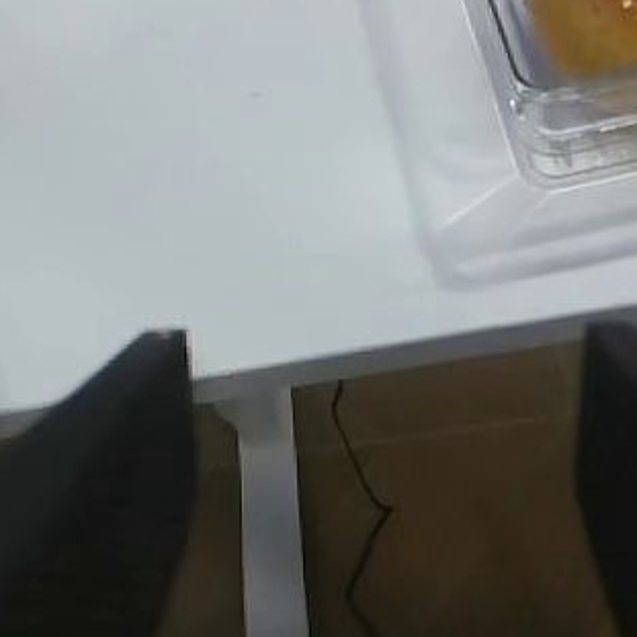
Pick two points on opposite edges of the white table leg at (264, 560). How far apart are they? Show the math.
True span ~ 6.3 cm
Opposite edges: (243, 563), (302, 557)
Span in the image = sqrt((302 - 243)**2 + (563 - 557)**2) = 59 px
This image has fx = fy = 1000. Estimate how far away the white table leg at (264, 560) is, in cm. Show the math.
Depth = focal length * true span / span in the image = 1000 * 6.3 / 59 = 106.8 cm
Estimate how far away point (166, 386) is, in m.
0.108
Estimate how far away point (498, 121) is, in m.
0.323
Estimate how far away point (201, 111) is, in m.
0.342
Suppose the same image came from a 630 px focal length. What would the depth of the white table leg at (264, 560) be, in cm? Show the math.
Depth = focal length * true span / span in the image = 630 * 6.3 / 59 = 67.3 cm
